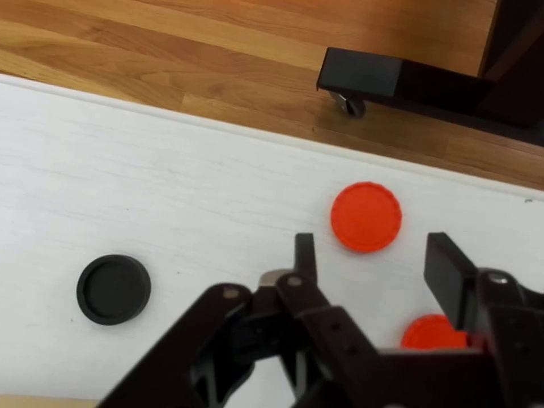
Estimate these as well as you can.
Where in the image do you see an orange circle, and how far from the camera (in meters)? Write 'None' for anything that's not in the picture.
(366, 217), 0.18m
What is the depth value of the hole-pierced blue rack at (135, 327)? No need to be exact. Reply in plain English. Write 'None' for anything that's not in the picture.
None
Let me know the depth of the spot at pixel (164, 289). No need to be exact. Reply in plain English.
Maybe 0.19m.
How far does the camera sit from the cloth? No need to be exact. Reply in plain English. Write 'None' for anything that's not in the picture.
None
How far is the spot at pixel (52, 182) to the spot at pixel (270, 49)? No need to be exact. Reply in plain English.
About 0.76m apart.
